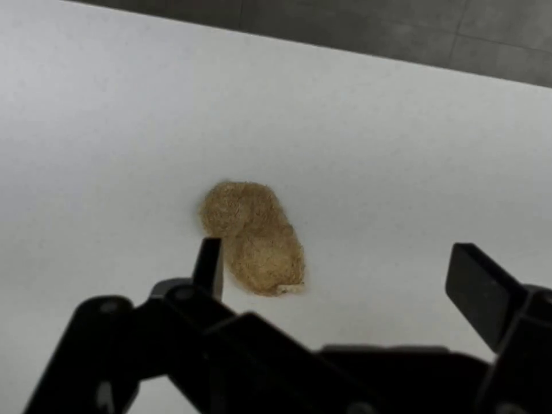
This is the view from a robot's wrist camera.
**Question:** Not the pixel distance, the real one: how far is pixel column 85, row 237 from the floor at pixel column 378, row 29?
**Answer:** 109.3 cm.

**Question:** Depth estimate for the floor at pixel column 378, row 29, please.
**Answer:** 123.2 cm.

**Question:** Work out how far pixel column 521, row 229 is from pixel column 549, row 99.
**Answer:** 13.1 cm.

**Question:** Estimate how far from the lens pixel column 306, row 118 is.
**Answer:** 38.9 cm.

**Question:** Distance of pixel column 241, row 112 relative to pixel column 376, row 126?
**Answer:** 12.6 cm.

**Question:** Judging from the image, how far is pixel column 444, row 309 from pixel column 306, row 118?
**Answer:** 26.9 cm.

**Question:** Tell me: pixel column 444, row 309 or pixel column 376, row 126, which is nearer the camera?
**Answer:** Pixel column 376, row 126.

